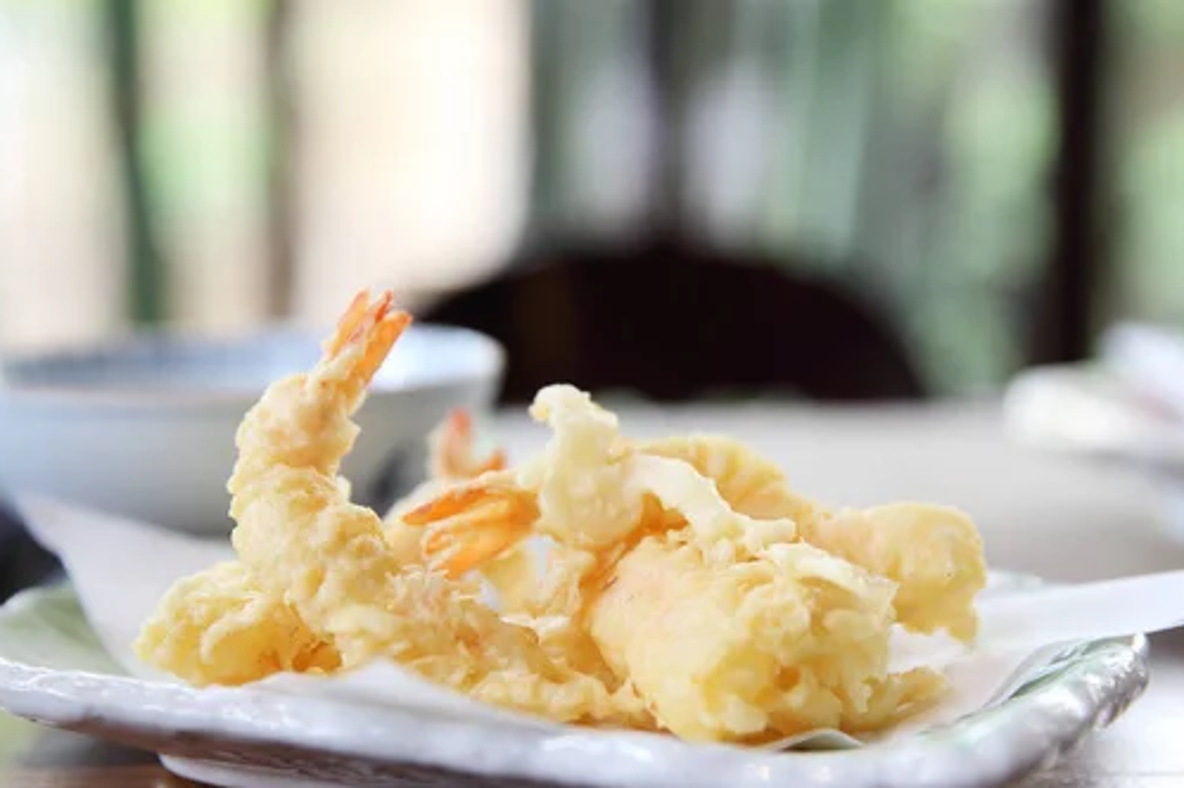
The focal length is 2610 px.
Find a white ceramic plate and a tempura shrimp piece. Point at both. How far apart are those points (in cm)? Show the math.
White ceramic plate: pixel (525, 758), depth ≈ 44.8 cm
Tempura shrimp piece: pixel (359, 551), depth ≈ 47.8 cm
Gap across the image ≈ 4.7 cm
Depth gap = 47.8 - 44.8 = 3.0 cm
Total distance = √(gap across the image² + depth gap²) = √(4.7² + 3.0²) = 5.6 cm
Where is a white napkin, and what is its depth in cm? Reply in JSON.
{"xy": [978, 668], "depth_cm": 50.8}
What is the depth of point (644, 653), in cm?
46.7
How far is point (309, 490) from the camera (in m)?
0.492
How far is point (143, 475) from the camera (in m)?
0.698
